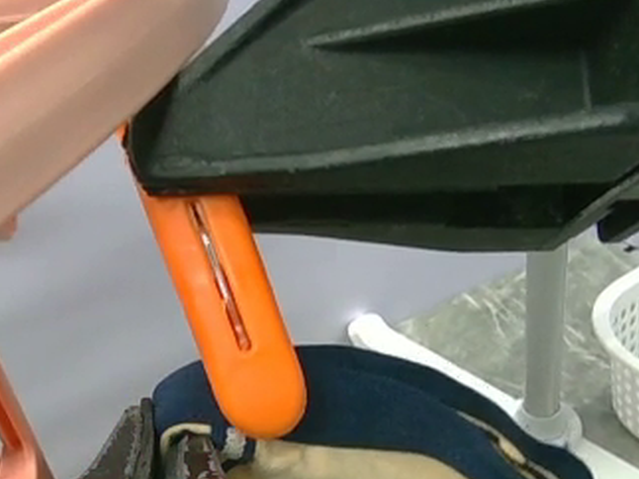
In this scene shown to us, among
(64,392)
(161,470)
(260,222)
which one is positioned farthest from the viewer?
(64,392)

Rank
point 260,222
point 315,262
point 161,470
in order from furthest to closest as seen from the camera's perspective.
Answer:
1. point 315,262
2. point 260,222
3. point 161,470

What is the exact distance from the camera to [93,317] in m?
0.560

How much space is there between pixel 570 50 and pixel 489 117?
0.059 ft

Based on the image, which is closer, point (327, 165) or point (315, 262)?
point (327, 165)

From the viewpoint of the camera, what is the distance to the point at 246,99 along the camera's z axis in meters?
0.128

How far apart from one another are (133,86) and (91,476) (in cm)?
5.9

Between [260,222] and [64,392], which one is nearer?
[260,222]

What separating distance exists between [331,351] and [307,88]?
0.050 metres

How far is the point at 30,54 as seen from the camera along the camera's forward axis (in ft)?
0.342

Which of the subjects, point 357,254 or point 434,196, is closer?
point 434,196

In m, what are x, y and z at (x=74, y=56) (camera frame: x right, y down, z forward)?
(-0.035, -0.026, 0.110)

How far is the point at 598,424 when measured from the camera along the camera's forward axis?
1.975 ft

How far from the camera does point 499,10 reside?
12.9 cm

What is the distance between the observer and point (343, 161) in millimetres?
124

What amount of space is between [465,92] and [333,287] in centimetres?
54.9

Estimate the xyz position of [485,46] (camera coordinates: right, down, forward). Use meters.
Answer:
(0.026, -0.031, 0.134)

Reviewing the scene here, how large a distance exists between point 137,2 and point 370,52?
0.126ft

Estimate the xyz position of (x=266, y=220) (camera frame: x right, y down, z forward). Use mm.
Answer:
(-10, -3, 146)

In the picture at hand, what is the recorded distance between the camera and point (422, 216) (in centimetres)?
15.0

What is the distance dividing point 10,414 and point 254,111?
0.065 m

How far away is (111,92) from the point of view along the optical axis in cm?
11.7

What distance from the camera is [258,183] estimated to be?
0.126 metres
